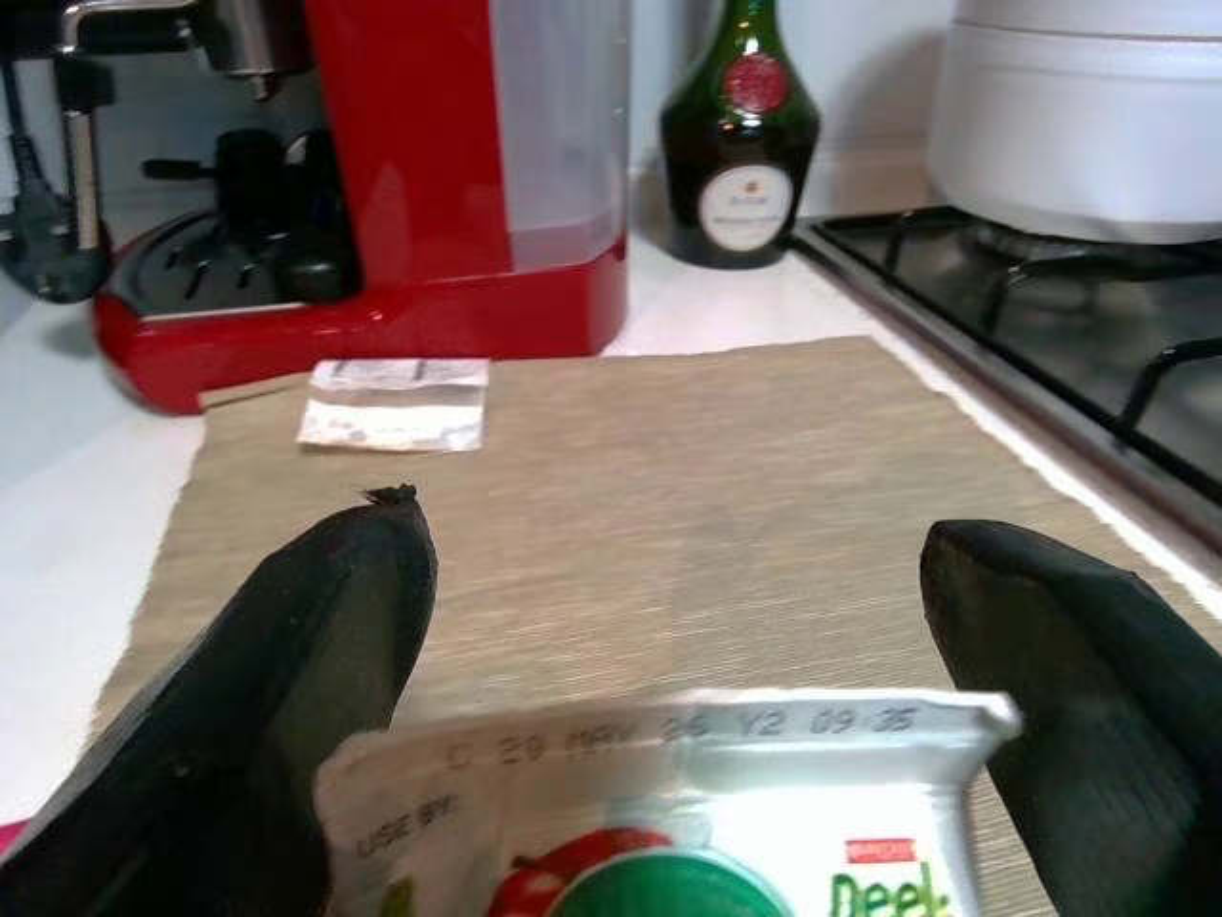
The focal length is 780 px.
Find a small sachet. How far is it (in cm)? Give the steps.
Position in the image: (392, 405)
Edges: (306, 405), (485, 405)
Size in pixels = 485 - 306 = 179 px
Actual size: about 7.4 cm
Depth = focal length * actual size / size in pixels = 780 * 7.4 / 179 = 32.2 cm
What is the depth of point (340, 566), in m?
0.075
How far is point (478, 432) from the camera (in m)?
0.324
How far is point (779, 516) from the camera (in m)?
0.284
